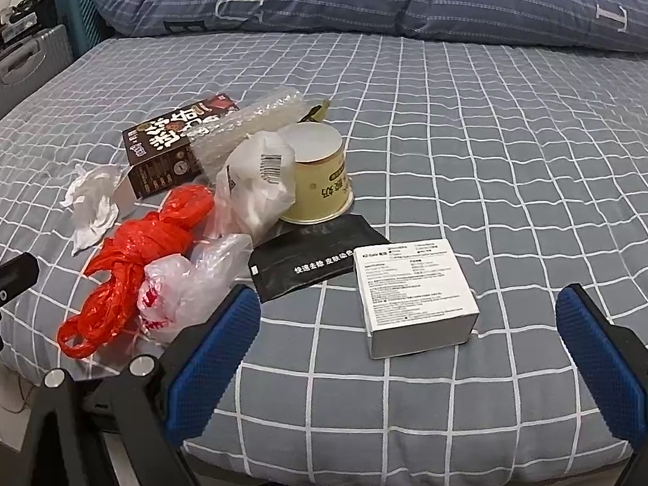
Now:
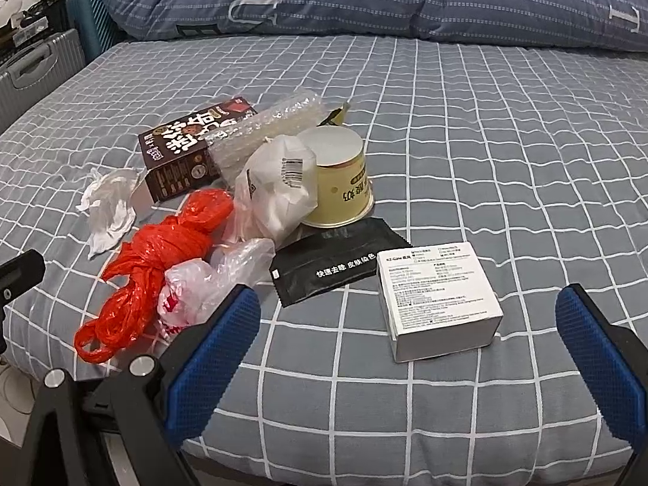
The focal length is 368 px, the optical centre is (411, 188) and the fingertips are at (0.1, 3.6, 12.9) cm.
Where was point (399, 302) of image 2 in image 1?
[374, 298]
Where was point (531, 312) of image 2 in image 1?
[509, 309]
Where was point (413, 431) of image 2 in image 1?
[389, 428]
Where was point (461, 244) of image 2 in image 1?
[438, 241]
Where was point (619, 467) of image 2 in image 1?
[603, 466]
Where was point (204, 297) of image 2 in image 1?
[182, 292]
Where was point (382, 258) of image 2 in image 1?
[358, 254]
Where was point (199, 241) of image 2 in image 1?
[179, 237]
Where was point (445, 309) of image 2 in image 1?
[420, 305]
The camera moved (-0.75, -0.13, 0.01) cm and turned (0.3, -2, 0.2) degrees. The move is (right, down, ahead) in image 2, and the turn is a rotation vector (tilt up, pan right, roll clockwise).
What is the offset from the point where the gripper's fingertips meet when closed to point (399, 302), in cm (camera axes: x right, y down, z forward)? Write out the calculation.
Same point in image 1: (374, 298)
Lens distortion: small
Without the rotation = (374, 298) rotated by (-0.3, 2, -0.2) degrees = (387, 300)
Parallax in x = 387 - 399 = -12 px
Pixels from centre = 387 - 411 = -24 px
Depth = (focal length × move right - pixels from centre × move ahead) / parallax = (368 × (-0.75) - (-24) × 0.01) / (-12) = (-276 - (-0.24)) / (-12) = -275.76 / (-12) = 23.0 cm
Right of the camera ≈ -0.8 cm
Down from the camera ≈ 7.4 cm
From the fingertips = (right, down, depth) - fingertips = (-0.8, 7.4, 23.0) - (0.1, 3.6, 12.9) = (-0.9, 3.8, 10.1) cm
Between the fingers? no
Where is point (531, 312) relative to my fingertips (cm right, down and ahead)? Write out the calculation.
Same point in image 1: (509, 309)
Lens distortion: too large to triangulate
Depth ≈ 26.5 cm
Right of the camera ≈ 9.3 cm
Down from the camera ≈ 9.6 cm
From the fingertips = (right, down, depth) - fingertips = (9.3, 9.6, 26.5) - (0.1, 3.6, 12.9) = (9.2, 6.0, 13.6) cm
Between the fingers? no
